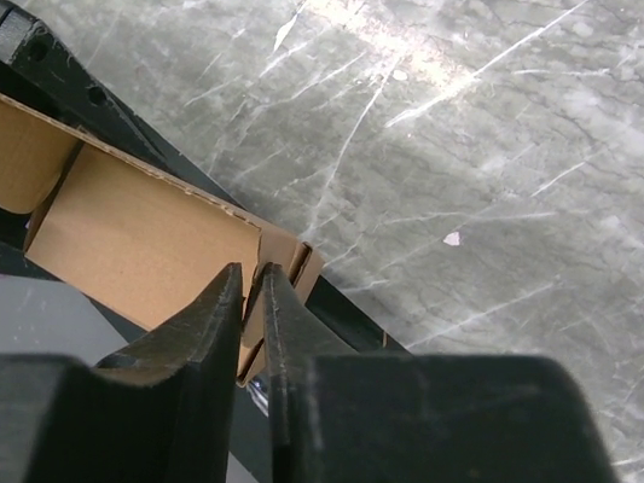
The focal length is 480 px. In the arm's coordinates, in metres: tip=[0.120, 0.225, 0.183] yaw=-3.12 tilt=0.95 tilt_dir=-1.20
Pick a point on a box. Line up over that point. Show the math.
Box: at (123, 231)
Going straight down, the gripper lands at: (310, 260)
Gap right in the image ≈ -0.069 m
Gap up in the image ≈ 0.011 m
Image right, in the arm's axes = (cos(yaw), sin(yaw)) = (cos(-3.12), sin(-3.12)) = (-1.000, -0.022)
Image up, in the arm's axes = (-sin(yaw), cos(yaw)) = (0.022, -1.000)
Move = gap right × image right + gap up × image up = -0.069 × (-1.000, -0.022) + 0.011 × (0.022, -1.000) = (0.069, -0.009) m
Goal = tip + move = (0.120, 0.225) + (0.069, -0.009) = (0.189, 0.216) m
Length of the move = √(0.069² + (-0.009)²) = 0.070 m
Lined up already (within 0.02 m)? 0.070 ≥ 0.02, so no
